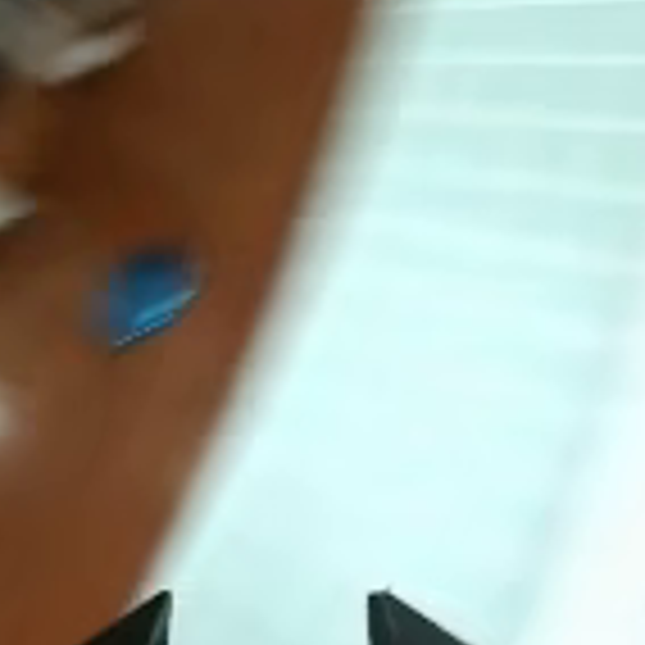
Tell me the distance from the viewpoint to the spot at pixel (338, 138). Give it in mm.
around 788 mm

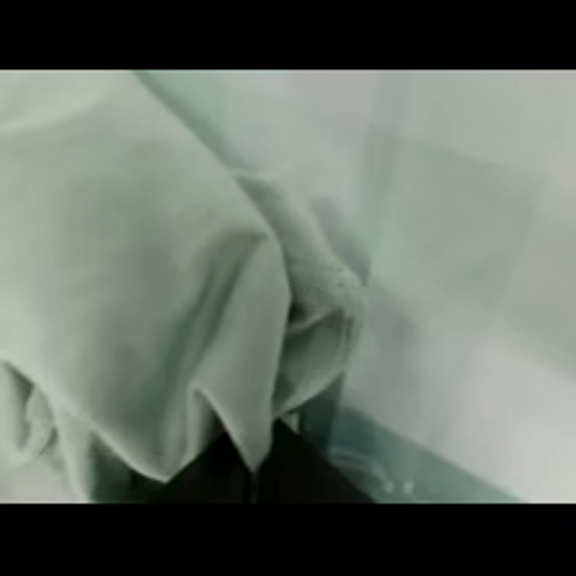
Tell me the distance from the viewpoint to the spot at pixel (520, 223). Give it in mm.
around 129 mm

